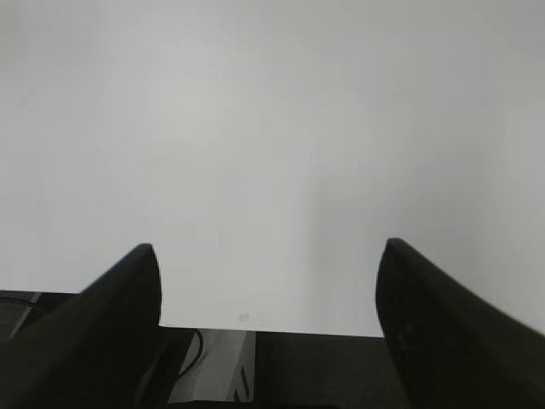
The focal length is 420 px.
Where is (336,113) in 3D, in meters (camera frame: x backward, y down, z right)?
(-0.299, -0.054, 0.045)

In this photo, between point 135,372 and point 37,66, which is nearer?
point 135,372

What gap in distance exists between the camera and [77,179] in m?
0.315

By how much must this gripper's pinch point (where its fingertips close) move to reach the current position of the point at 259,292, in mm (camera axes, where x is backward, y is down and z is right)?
(-202, 55, -10)

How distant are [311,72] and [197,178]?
11.3 centimetres

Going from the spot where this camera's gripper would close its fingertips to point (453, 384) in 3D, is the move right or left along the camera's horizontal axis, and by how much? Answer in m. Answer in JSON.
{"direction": "right", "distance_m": 0.036}

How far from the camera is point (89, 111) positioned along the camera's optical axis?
30.6 centimetres

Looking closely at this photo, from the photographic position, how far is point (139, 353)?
0.337ft

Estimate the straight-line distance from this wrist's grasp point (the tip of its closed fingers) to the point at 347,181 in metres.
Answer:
0.196

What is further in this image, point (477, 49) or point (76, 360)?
point (477, 49)

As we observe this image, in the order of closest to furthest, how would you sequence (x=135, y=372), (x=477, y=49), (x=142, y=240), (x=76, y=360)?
(x=76, y=360) → (x=135, y=372) → (x=477, y=49) → (x=142, y=240)

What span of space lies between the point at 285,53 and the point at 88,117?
150mm

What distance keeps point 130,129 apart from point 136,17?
0.257ft

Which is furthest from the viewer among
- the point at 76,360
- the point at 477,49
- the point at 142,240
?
the point at 142,240

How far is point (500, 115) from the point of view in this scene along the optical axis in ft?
0.965

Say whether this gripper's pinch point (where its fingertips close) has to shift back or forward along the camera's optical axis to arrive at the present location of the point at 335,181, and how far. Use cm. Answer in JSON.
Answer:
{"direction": "forward", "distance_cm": 18.6}

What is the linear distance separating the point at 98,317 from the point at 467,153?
11.11 inches

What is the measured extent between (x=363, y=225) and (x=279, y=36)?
149mm

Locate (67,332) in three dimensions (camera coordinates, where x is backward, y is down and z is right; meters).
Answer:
(-0.075, 0.025, -0.037)

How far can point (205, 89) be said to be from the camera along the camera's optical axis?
11.82 inches

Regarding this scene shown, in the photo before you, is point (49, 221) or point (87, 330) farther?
point (49, 221)

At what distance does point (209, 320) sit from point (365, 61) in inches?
8.88

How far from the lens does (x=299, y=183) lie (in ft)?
1.012

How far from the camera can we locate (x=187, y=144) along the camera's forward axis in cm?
30.7

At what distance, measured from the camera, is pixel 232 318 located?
32.6 cm

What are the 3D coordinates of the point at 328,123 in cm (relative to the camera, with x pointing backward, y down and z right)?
(-30.0, -4.7, 3.9)

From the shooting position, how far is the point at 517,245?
0.308 meters
